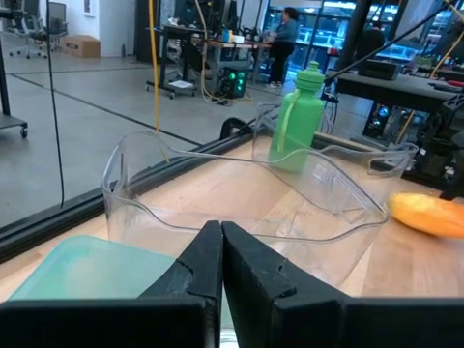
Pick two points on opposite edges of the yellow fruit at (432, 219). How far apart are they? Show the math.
Physical size ≈ 5.1 cm
Opposite edges: (429, 233), (438, 198)
Size in the image = sqrt((438 - 429)^2 + (233 - 198)^2) = 36 px
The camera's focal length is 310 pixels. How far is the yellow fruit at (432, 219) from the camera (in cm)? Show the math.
Distance = focal length * physical size / size in the image = 310 * 5.1 / 36 = 43.9 cm
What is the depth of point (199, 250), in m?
0.08
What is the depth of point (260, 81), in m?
4.91
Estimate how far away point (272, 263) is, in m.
0.07
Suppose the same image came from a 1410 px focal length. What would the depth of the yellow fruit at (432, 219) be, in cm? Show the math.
Distance = focal length * physical size / size in the image = 1410 * 5.1 / 36 = 199.7 cm
